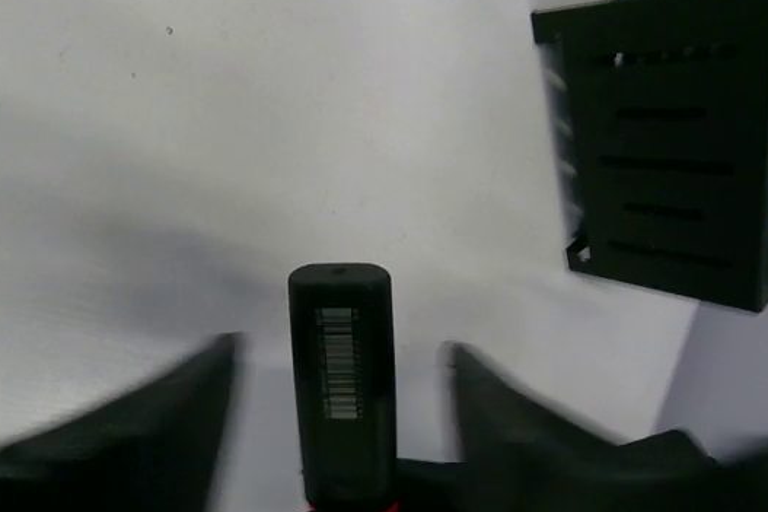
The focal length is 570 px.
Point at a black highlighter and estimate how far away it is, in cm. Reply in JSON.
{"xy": [338, 301], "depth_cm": 13.1}
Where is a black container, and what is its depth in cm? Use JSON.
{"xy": [691, 118], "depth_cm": 30.6}
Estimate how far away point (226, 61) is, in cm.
23.5
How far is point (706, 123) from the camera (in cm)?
30.2
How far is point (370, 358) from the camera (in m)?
0.139
